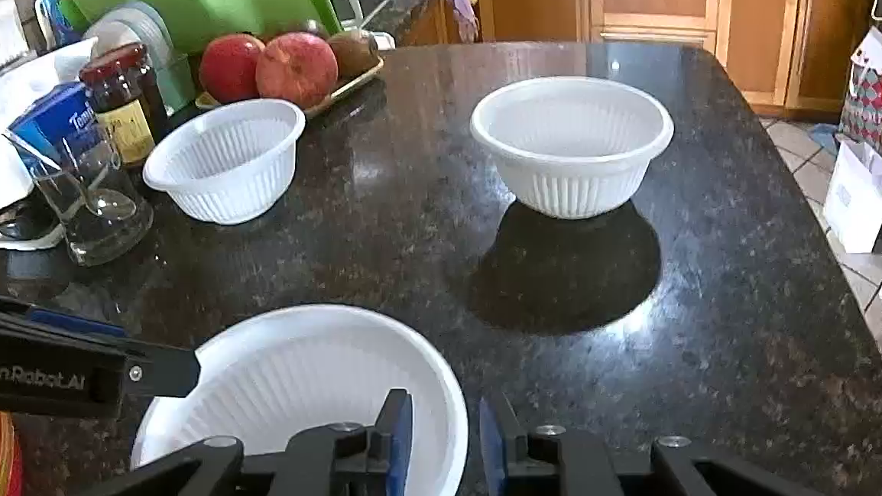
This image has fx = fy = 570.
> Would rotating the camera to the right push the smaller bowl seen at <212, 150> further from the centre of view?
yes
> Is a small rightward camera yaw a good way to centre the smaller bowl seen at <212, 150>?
no
